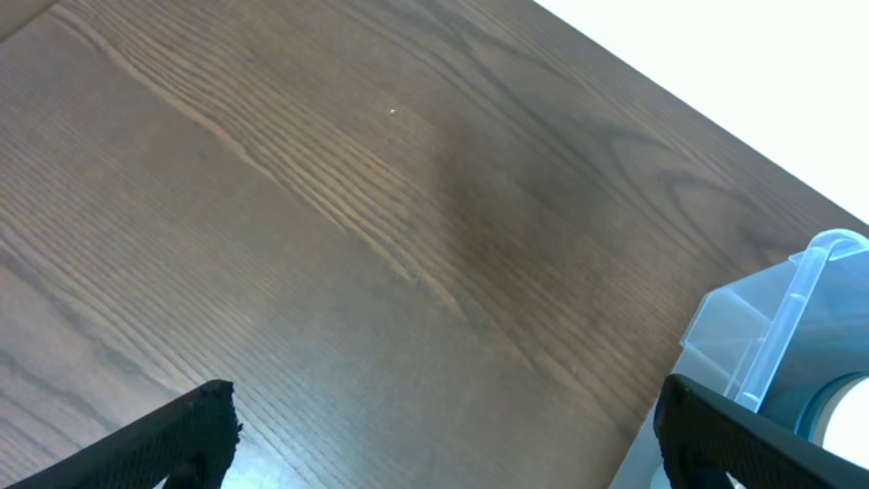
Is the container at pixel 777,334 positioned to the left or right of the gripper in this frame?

Right

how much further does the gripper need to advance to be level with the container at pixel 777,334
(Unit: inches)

About 6.5 inches

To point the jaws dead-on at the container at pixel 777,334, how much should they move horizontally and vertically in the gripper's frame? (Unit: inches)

Right 8.9 inches, then down 4.3 inches

